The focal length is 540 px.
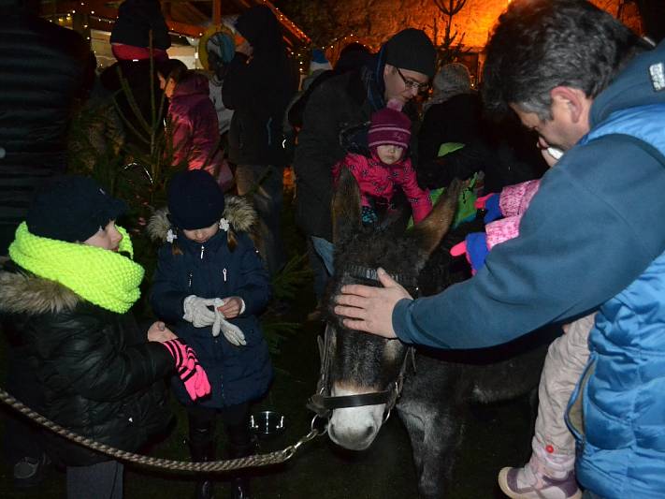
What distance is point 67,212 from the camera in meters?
2.39

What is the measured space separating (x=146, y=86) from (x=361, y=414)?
3581 mm

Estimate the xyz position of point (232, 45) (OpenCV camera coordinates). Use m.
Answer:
(-1.14, -2.33, 6.20)

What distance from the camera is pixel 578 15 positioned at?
1.68 m

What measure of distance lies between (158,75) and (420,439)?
362 cm

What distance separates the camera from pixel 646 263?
1279mm

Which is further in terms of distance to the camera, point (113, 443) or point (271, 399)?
point (271, 399)

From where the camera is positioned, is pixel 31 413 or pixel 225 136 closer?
pixel 31 413

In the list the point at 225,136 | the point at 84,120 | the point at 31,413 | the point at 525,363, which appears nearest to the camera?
the point at 31,413

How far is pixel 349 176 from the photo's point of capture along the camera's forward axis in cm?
300

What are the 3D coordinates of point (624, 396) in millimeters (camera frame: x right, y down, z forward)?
(765, 385, 1404)

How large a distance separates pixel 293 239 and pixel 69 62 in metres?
5.31

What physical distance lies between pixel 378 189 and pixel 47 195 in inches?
91.6

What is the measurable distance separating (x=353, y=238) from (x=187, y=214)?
898 mm

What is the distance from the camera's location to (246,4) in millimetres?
12331

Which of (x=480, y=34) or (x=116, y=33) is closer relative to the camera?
(x=116, y=33)

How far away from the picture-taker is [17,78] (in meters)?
3.14

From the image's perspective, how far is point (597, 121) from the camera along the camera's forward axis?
1.46 metres

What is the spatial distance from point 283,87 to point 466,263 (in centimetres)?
320

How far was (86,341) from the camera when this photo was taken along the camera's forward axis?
2419 mm

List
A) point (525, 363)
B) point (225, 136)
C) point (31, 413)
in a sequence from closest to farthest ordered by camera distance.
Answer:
point (31, 413)
point (525, 363)
point (225, 136)

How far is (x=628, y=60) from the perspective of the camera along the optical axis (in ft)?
5.43

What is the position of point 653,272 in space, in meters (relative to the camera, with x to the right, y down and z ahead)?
(0.79, 0.06, 1.31)
